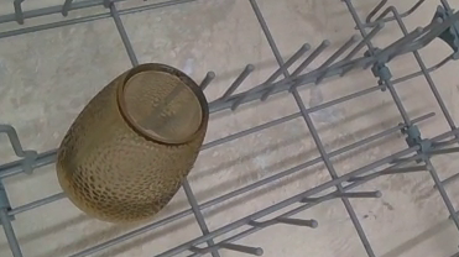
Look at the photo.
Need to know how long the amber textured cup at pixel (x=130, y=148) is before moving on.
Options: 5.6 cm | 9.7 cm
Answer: 9.7 cm
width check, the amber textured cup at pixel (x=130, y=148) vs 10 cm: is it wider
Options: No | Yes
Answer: No
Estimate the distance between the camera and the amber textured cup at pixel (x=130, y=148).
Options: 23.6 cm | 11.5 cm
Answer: 23.6 cm
